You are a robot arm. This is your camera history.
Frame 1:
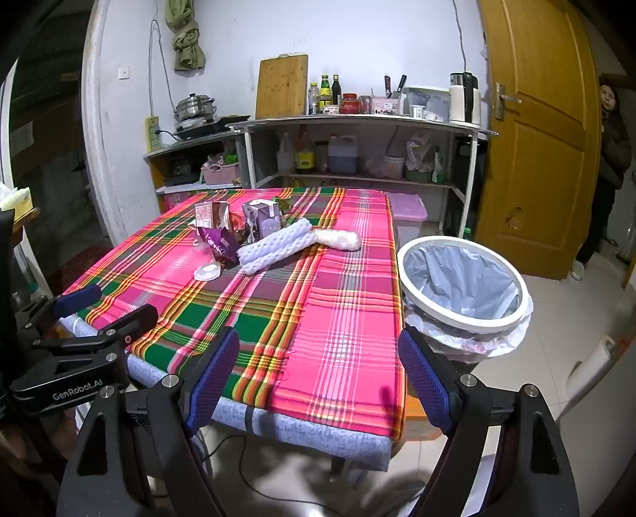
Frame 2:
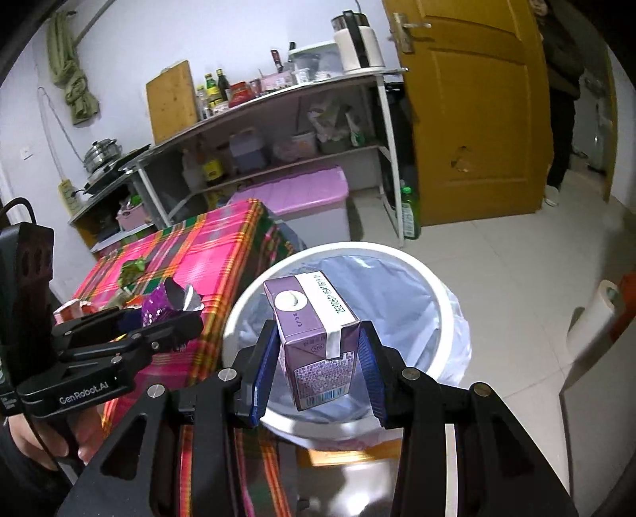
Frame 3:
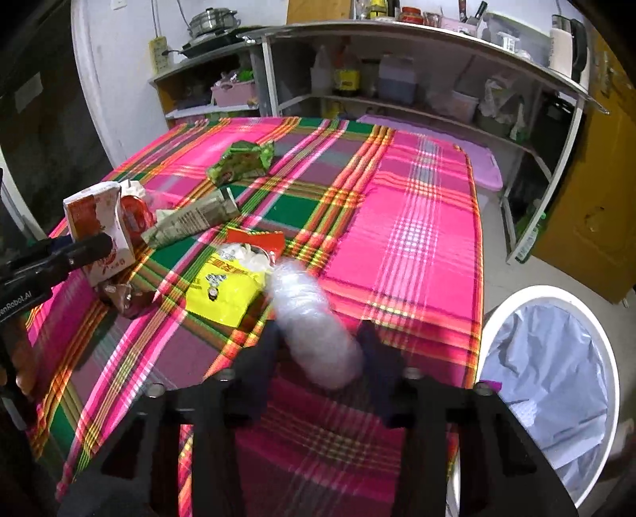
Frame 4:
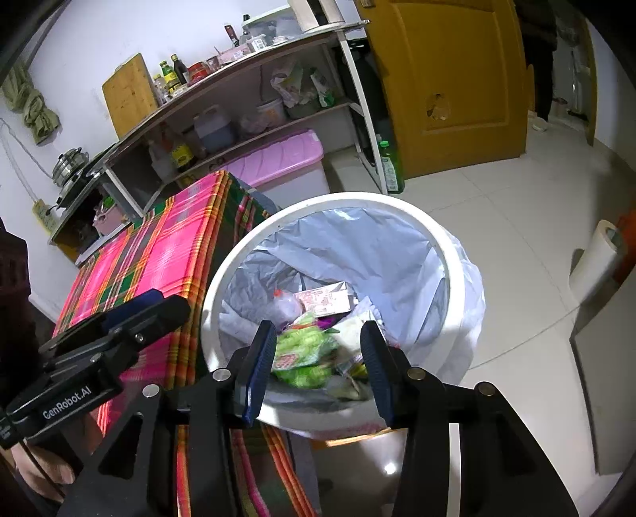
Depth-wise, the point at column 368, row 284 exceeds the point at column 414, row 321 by 0.10 metres.
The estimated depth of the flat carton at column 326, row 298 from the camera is 0.30 metres.
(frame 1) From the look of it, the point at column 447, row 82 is 0.93 metres from the camera.
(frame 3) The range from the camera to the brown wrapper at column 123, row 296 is 0.13 metres.
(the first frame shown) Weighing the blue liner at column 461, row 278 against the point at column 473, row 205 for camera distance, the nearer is the blue liner at column 461, row 278.
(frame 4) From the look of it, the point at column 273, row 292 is 0.32 metres from the camera.
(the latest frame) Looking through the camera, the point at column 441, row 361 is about 0.13 metres away.
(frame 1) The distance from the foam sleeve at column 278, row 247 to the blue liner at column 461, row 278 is 0.37 metres.
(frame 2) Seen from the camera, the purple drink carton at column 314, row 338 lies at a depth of 0.10 metres.
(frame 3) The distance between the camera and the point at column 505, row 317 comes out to 0.15 metres.
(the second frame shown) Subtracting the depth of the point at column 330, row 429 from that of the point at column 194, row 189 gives 0.99 metres.
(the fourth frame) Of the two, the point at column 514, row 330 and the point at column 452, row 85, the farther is the point at column 452, row 85.
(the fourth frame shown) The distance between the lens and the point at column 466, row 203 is 0.84 metres.
